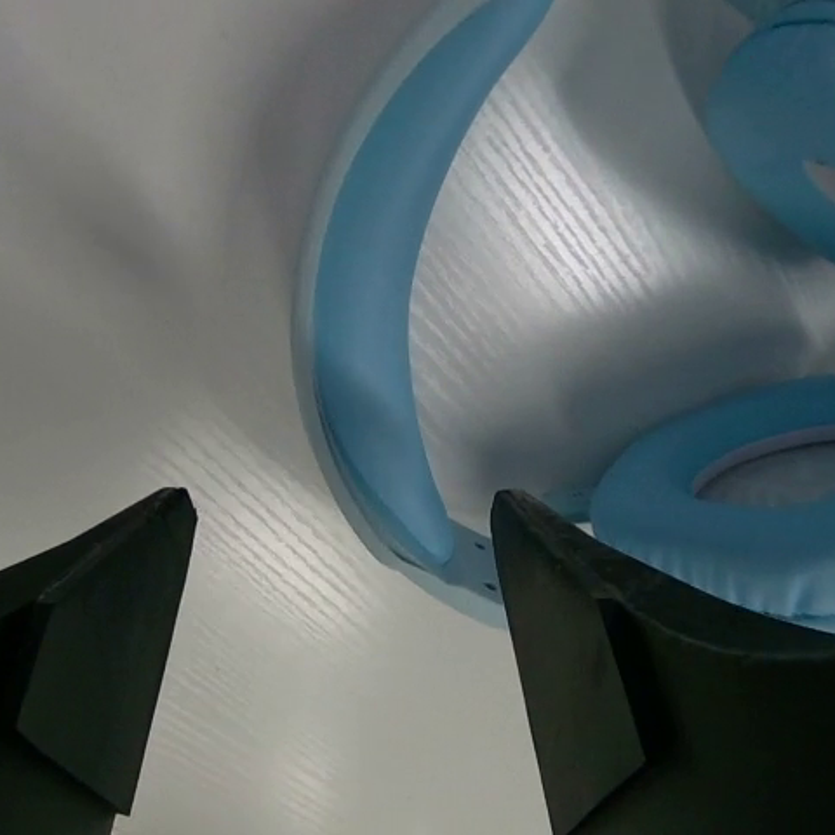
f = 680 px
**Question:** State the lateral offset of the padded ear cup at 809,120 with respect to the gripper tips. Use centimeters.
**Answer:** Right: 10 centimetres.

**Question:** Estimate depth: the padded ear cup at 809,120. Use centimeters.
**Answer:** 15 centimetres.

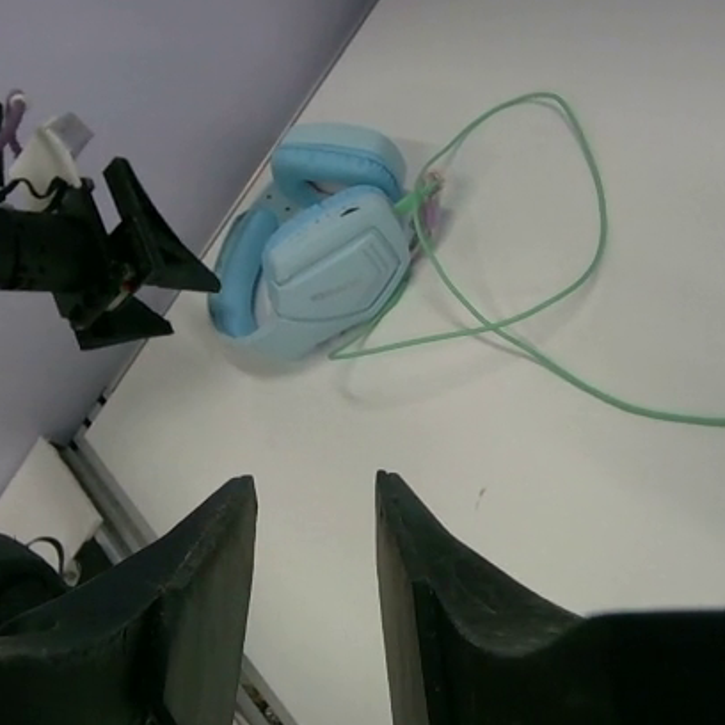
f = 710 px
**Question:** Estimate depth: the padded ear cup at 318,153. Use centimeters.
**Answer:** 53 centimetres.

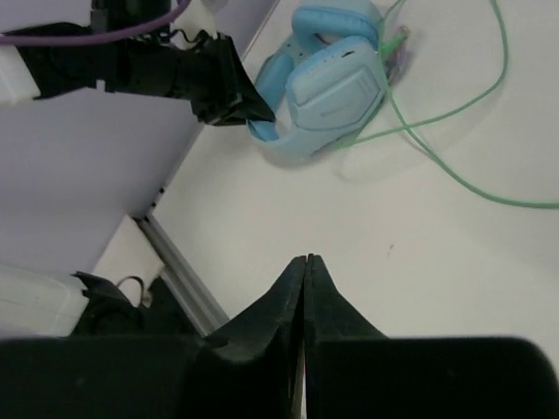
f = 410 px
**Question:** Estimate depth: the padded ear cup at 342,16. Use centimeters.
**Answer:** 43 centimetres.

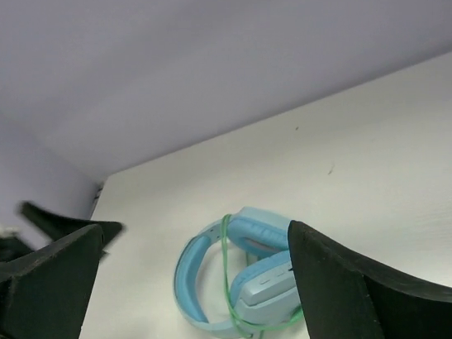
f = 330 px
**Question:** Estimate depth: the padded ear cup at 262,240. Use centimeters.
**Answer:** 45 centimetres.

